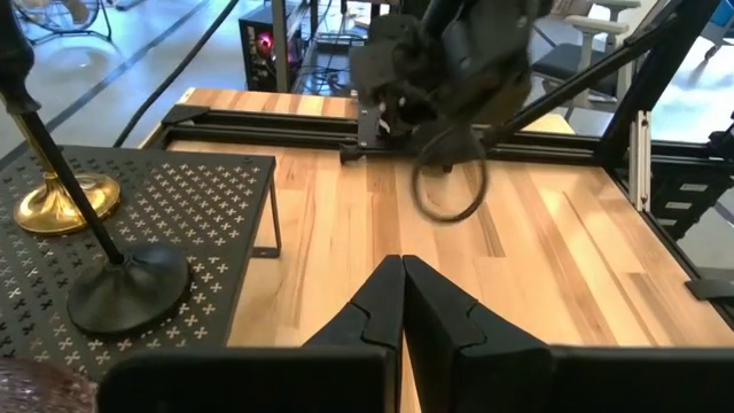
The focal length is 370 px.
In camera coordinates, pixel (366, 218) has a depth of 0.50 m.
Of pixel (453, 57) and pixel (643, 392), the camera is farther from pixel (453, 57).
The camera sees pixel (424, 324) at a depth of 0.08 m.
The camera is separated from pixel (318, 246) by 0.46 m.
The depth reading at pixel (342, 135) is 0.63 m.
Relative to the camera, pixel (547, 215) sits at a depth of 0.54 m.
